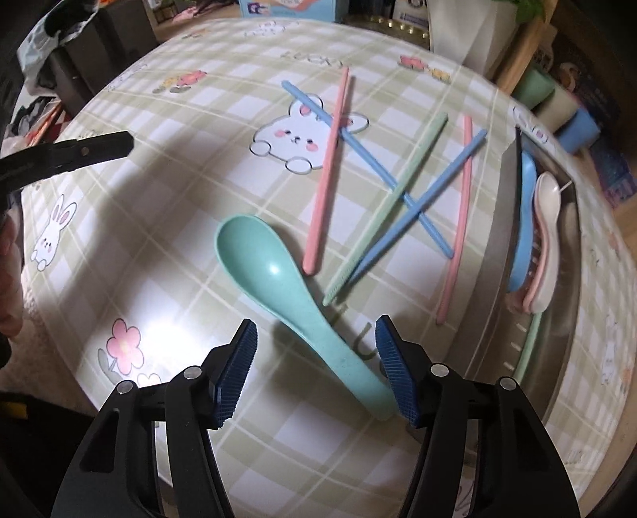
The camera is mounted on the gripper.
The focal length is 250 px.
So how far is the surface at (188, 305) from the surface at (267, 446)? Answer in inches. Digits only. 4.0
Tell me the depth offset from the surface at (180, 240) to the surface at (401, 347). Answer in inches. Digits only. -2.5
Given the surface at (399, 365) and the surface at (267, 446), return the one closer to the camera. surface at (399, 365)
